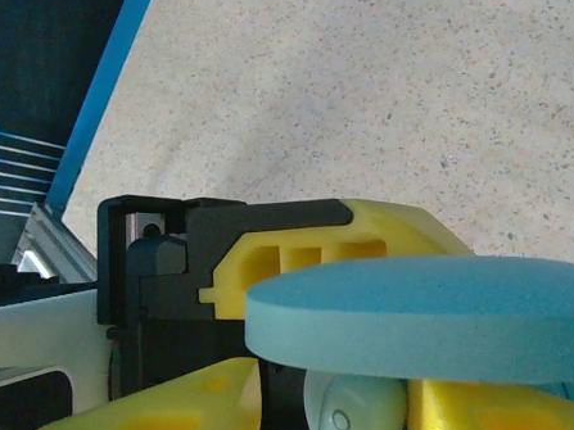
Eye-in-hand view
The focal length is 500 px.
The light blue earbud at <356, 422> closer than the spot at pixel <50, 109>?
Yes
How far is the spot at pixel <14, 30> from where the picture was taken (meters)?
Looks like 0.629 m.
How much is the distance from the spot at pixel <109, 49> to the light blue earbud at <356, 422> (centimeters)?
roughly 70.6 cm
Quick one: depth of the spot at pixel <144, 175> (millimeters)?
I'd estimate 596 mm.
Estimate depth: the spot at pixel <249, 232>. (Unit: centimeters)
11.4 cm from the camera.
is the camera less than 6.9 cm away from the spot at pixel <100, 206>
No
